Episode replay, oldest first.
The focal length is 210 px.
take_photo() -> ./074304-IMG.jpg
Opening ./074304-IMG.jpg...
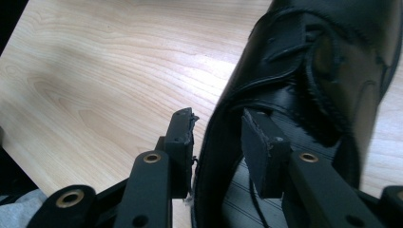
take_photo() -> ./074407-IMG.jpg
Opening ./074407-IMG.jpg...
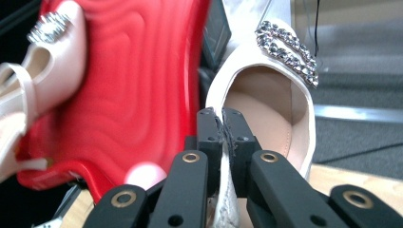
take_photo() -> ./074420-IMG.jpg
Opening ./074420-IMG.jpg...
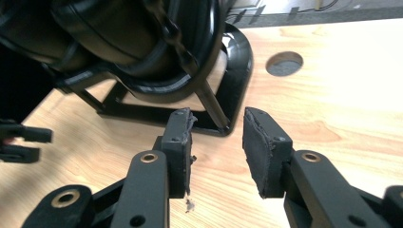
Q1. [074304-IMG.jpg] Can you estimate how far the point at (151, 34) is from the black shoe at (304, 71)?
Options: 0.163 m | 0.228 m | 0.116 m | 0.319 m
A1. 0.228 m

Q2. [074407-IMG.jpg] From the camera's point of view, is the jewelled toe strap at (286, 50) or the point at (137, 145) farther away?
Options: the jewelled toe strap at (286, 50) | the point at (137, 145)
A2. the point at (137, 145)

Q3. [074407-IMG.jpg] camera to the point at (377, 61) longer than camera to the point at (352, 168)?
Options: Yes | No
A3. Yes

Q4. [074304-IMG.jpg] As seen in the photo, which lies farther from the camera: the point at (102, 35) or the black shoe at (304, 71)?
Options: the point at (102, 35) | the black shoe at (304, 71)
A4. the point at (102, 35)

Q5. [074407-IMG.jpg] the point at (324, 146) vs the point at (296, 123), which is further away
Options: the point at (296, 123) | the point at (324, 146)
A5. the point at (324, 146)

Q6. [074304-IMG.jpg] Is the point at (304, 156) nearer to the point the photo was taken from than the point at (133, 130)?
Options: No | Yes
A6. Yes

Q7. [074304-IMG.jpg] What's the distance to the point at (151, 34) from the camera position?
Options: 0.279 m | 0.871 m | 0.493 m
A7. 0.279 m

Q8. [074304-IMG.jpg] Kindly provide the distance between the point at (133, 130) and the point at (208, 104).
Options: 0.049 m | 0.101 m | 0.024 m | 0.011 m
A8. 0.101 m

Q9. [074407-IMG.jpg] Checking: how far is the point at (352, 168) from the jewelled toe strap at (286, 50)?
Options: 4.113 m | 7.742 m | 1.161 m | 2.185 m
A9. 1.161 m

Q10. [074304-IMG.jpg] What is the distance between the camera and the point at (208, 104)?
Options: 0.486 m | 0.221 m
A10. 0.221 m

